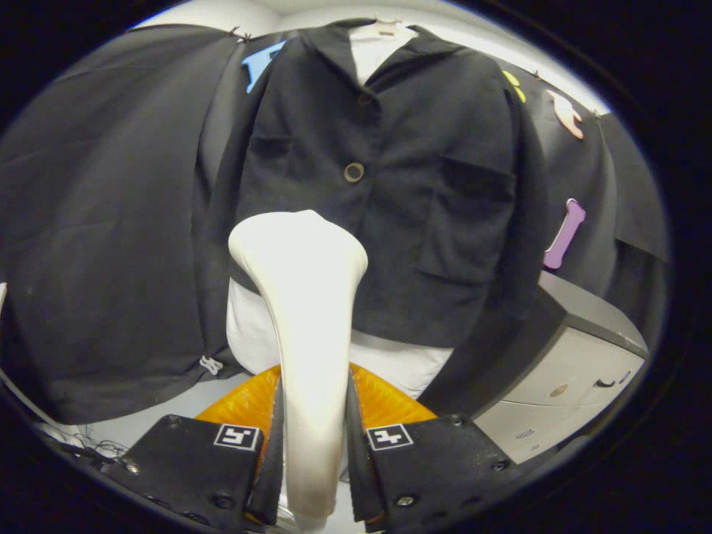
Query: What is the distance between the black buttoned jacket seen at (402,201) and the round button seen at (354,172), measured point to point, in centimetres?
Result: 6.1 cm
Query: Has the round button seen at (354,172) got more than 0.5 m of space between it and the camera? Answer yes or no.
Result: no
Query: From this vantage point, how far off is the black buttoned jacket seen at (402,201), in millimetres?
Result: 229 mm
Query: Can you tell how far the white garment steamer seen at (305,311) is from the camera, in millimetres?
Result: 122 mm
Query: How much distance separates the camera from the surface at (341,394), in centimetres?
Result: 10.3 cm
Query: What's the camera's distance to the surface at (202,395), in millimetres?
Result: 914 mm
